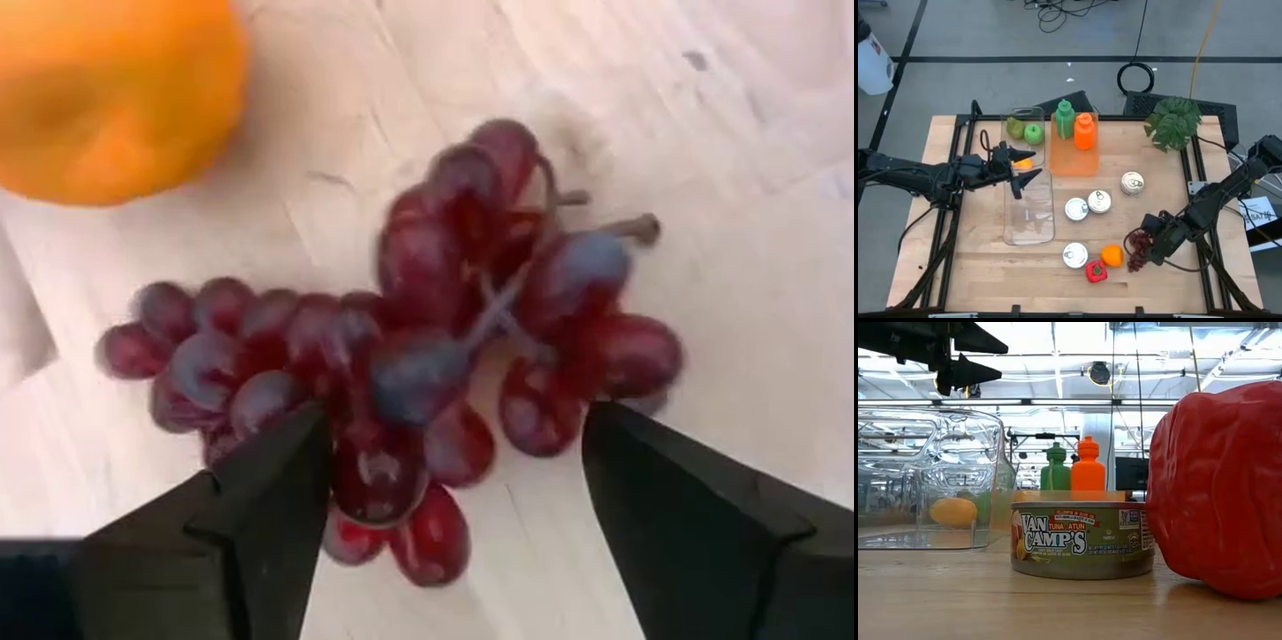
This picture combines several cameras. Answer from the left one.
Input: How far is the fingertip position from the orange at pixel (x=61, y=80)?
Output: 10.0 centimeters
